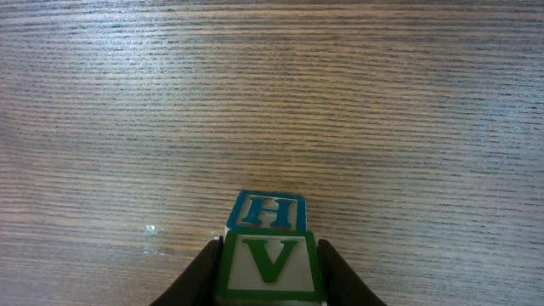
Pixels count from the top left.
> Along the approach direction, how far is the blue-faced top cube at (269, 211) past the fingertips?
The blue-faced top cube at (269, 211): 0.017 metres.
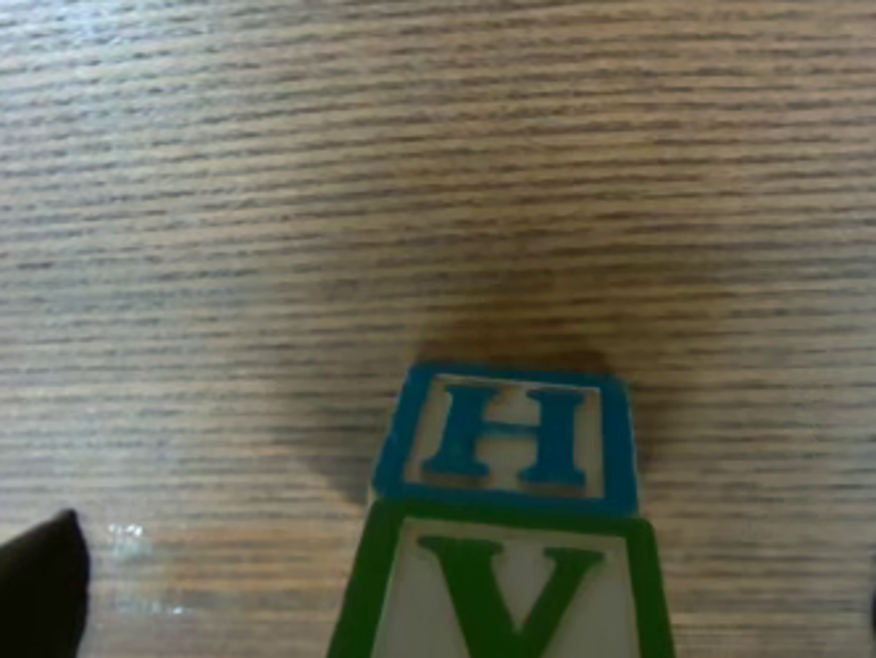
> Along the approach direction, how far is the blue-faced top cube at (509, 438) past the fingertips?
The blue-faced top cube at (509, 438): 0.011 metres.
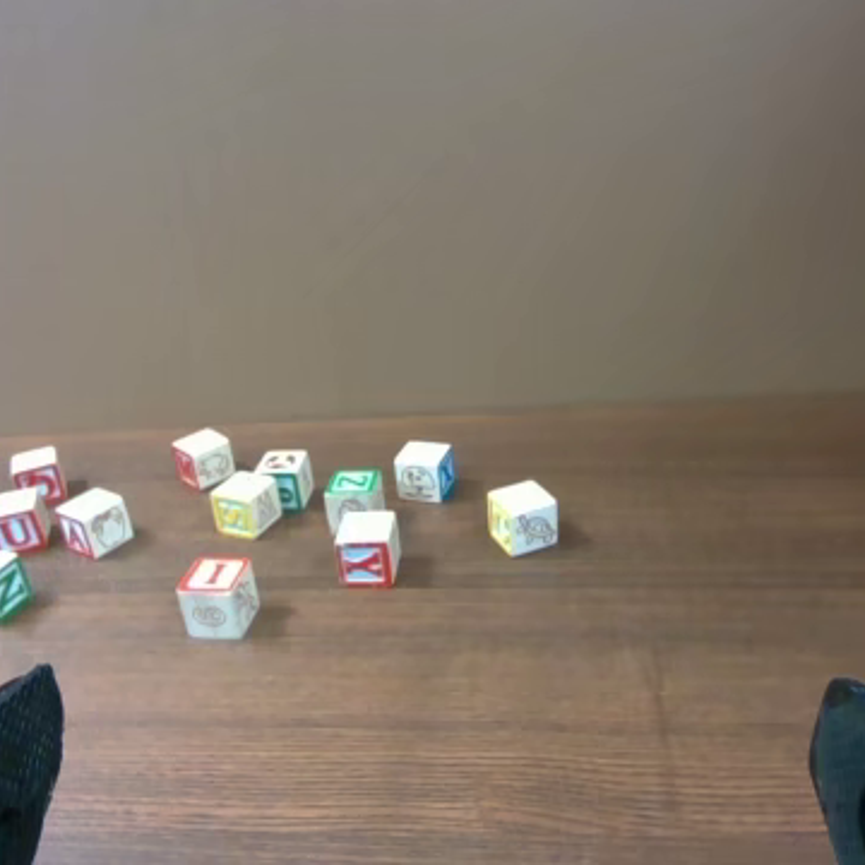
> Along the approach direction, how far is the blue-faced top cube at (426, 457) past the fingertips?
The blue-faced top cube at (426, 457): 0.379 metres.
